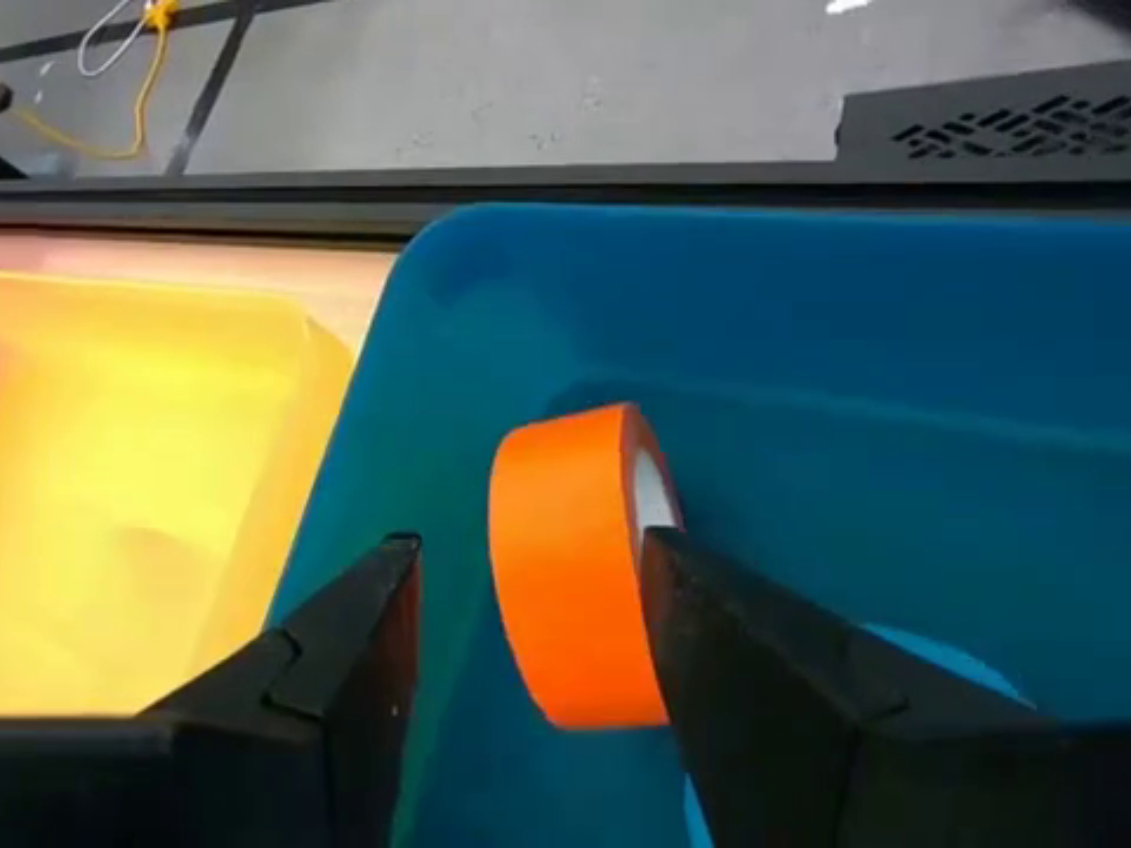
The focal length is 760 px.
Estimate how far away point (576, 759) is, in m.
0.174
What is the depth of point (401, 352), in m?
0.162
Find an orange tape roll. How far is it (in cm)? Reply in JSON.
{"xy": [571, 566], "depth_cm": 13.0}
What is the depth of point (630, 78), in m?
1.271
